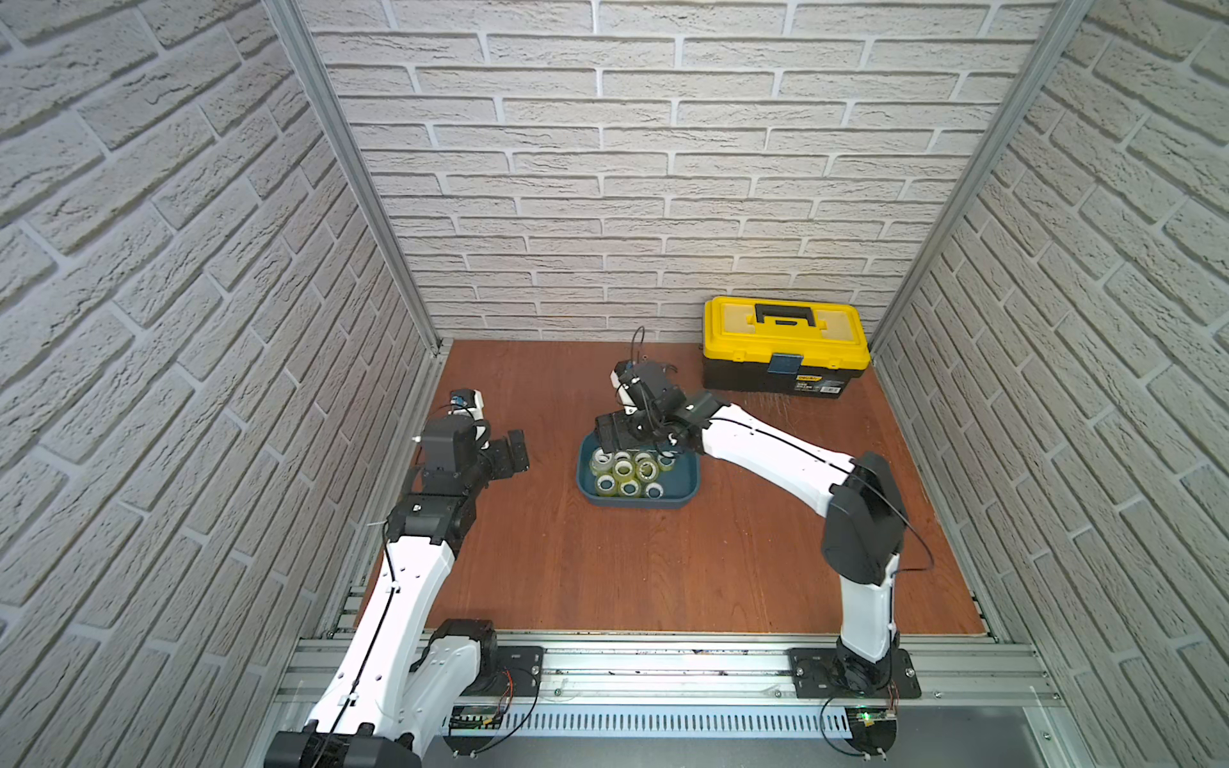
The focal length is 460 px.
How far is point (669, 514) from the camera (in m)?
0.939
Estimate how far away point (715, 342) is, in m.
1.012
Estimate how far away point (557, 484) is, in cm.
97.6
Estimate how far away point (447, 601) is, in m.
0.829
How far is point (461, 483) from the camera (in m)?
0.572
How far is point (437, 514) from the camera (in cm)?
52.9
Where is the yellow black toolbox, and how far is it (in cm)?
(811, 348), 100.4 cm
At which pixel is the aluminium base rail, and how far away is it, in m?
(710, 676), 0.769 m
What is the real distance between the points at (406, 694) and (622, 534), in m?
0.458
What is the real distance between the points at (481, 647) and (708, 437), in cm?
43.2
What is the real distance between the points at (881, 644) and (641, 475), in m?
0.490
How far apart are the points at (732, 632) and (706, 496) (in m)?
0.254
